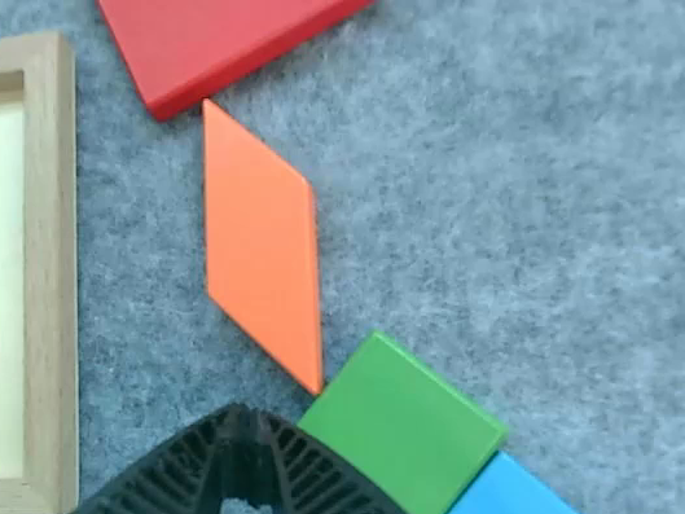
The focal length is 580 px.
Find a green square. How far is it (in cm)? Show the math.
Position in the image: (407, 430)
Edges: (338, 374), (470, 481)
Apparent size = sqrt((470 - 338)^2 + (481 - 374)^2) = 170 px
Real size ≈ 3.4 cm
Distance = focal length * real size / apparent size = 580 * 3.4 / 170 = 11.6 cm
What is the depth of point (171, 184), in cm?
14.9
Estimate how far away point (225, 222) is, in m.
0.137
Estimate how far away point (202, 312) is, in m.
0.144
